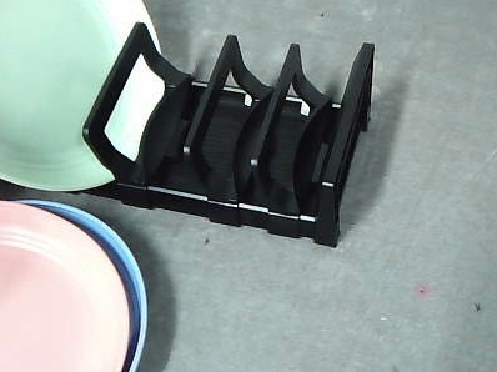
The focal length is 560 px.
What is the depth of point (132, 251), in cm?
41.6
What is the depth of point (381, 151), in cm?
43.7
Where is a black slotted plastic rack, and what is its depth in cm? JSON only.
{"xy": [260, 171], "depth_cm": 35.4}
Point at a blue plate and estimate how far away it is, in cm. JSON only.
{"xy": [110, 242], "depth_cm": 38.6}
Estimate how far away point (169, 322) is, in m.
0.390
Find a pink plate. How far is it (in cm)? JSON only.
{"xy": [8, 306], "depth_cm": 39.6}
